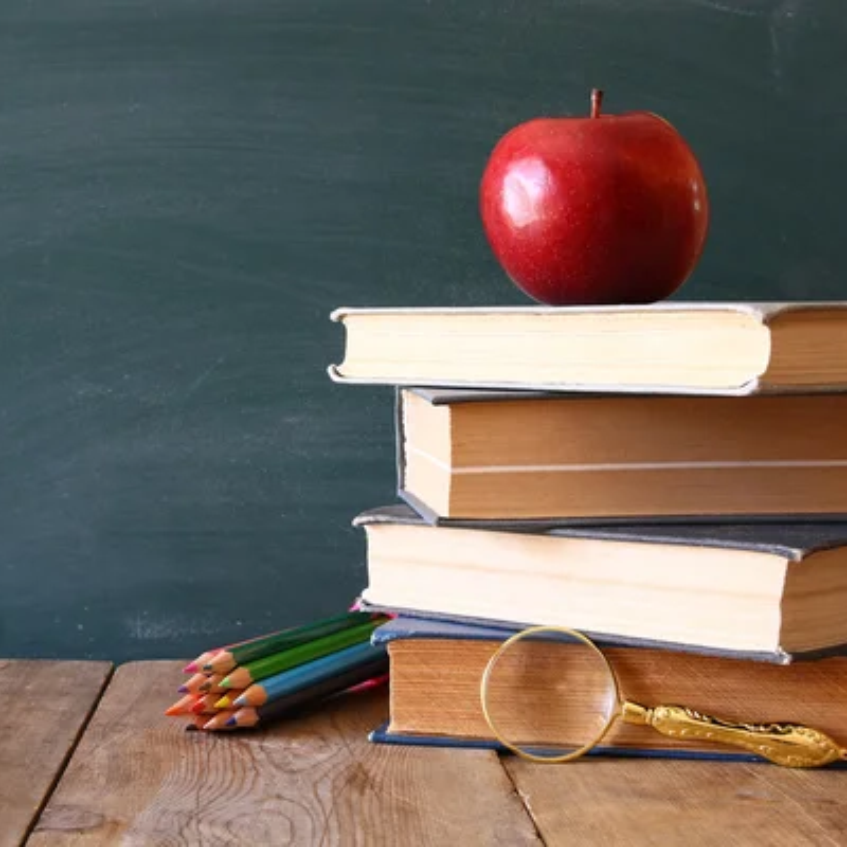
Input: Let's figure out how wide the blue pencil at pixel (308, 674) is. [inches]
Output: 0.3
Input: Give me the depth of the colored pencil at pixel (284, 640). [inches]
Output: 33.6
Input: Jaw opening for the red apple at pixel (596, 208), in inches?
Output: 3.1
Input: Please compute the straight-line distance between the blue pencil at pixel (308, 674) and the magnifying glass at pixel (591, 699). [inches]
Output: 4.4
